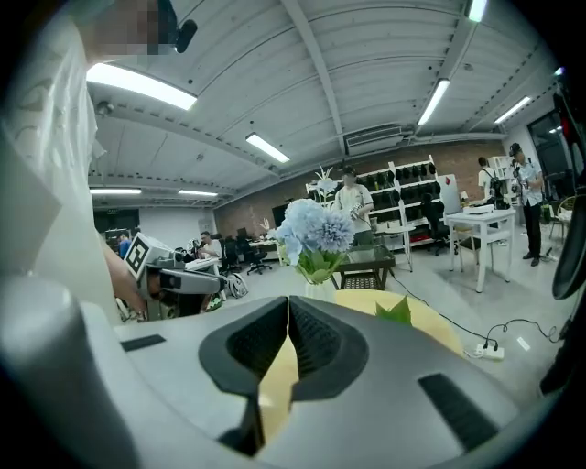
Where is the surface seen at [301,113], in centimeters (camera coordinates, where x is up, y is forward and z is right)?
(196.9, 193.7, 18.1)

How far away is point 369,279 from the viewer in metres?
1.323

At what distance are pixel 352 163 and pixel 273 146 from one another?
2.227 metres

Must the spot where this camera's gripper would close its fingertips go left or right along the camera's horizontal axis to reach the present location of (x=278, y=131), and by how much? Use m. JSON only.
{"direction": "left", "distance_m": 0.227}

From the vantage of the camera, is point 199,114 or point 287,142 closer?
point 199,114

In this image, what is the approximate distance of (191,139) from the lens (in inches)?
65.33

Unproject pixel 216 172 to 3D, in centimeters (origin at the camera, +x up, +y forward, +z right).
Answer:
(153.0, 332.6, -200.7)

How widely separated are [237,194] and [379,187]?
4.515 m

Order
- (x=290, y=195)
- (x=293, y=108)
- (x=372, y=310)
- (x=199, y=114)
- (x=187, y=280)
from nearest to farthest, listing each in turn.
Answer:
(x=187, y=280) → (x=372, y=310) → (x=199, y=114) → (x=293, y=108) → (x=290, y=195)

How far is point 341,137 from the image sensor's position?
8.458 feet

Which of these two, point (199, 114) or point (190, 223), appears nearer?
point (199, 114)

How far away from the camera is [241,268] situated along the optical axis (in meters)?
4.258

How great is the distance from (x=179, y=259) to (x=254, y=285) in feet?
9.341

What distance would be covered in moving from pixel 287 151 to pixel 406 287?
3575 millimetres

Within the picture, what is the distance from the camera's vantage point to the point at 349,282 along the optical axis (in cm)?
139.2

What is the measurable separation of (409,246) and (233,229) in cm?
547.1

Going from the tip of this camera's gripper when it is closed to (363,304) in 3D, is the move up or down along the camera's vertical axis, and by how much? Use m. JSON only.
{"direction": "down", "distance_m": 0.228}

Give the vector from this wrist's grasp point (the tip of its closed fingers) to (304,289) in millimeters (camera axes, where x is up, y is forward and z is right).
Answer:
(-968, 2108, 233)

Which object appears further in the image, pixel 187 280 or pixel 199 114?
pixel 199 114

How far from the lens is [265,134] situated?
7.654 ft

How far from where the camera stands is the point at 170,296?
7.33 inches

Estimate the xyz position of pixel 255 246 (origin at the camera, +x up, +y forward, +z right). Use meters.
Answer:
(-0.589, 4.554, -1.212)

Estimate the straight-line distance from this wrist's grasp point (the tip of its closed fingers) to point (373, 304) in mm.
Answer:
498

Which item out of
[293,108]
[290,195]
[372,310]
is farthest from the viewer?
[290,195]

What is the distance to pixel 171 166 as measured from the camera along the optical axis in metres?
2.334

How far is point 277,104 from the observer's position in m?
1.677

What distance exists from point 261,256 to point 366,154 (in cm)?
396.7
